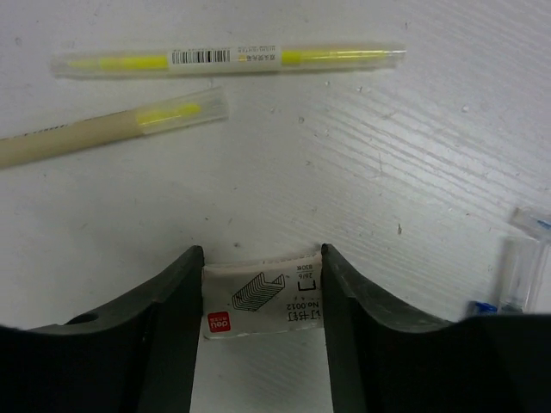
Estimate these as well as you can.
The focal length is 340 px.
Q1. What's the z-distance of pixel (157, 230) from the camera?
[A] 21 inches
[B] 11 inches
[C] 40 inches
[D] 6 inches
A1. [D] 6 inches

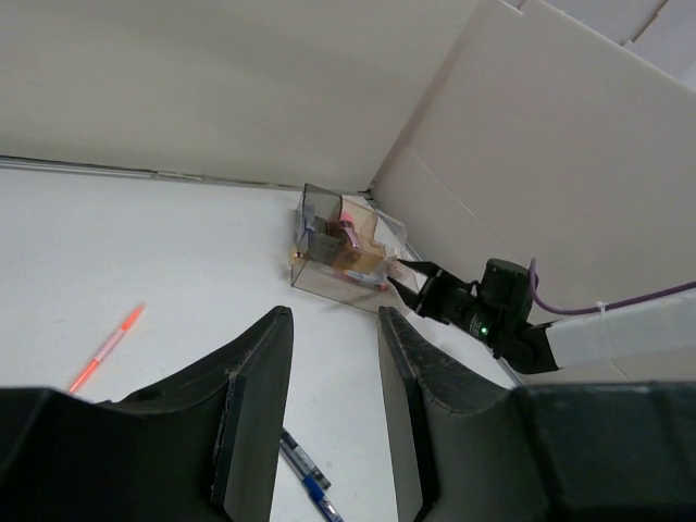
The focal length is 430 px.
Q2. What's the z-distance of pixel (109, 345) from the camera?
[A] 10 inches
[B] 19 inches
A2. [B] 19 inches

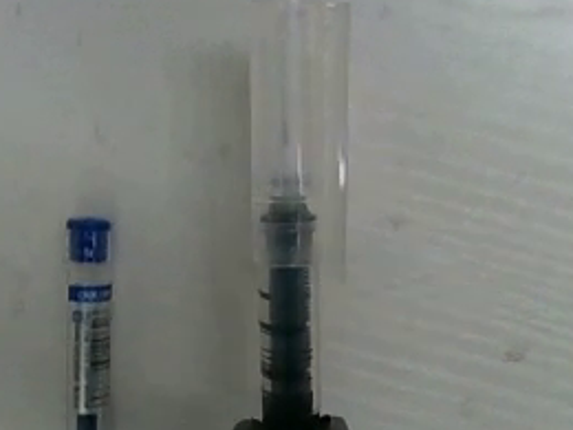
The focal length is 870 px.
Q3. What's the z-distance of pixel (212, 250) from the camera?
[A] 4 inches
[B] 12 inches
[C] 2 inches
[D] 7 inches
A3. [D] 7 inches

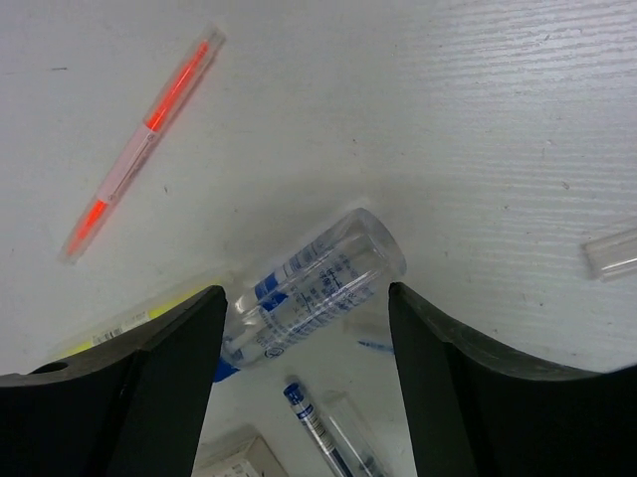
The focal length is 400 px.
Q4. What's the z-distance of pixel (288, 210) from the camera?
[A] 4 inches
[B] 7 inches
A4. [B] 7 inches

